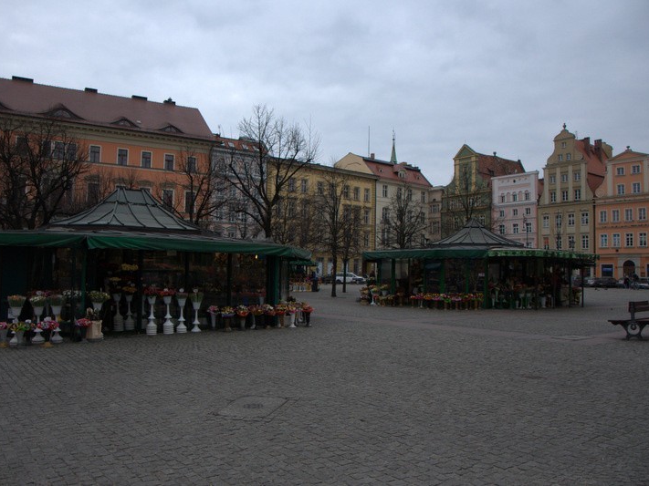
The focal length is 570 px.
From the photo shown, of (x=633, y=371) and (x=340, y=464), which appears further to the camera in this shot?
(x=633, y=371)

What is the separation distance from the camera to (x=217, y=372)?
32.3 feet

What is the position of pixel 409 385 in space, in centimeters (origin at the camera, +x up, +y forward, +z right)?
(-222, 894, 132)

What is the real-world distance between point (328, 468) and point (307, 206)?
50484 mm

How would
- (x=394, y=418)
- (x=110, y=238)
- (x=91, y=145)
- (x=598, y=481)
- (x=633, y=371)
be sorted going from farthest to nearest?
(x=91, y=145) → (x=110, y=238) → (x=633, y=371) → (x=394, y=418) → (x=598, y=481)

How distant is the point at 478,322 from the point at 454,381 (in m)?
11.0

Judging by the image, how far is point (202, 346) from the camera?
42.8 feet

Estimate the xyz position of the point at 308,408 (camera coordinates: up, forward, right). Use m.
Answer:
(-2.15, 7.39, -0.20)

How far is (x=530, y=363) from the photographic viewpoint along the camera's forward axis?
11.1m

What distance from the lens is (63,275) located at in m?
15.3

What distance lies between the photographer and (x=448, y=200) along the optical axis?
72.3 m

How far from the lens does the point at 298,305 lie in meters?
18.7

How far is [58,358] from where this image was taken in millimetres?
11130

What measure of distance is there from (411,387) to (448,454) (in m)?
3.10

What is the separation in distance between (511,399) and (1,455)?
20.7 ft

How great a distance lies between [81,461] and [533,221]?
7560cm

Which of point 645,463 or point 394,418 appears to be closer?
point 645,463

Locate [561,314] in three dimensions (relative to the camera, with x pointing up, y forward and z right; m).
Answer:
(-2.95, 23.93, 9.83)

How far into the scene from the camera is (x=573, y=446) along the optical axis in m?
6.02

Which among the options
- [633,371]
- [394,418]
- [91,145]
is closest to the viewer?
[394,418]

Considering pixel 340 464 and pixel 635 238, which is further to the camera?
pixel 635 238

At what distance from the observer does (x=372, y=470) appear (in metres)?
5.21

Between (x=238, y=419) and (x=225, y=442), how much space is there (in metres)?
0.84
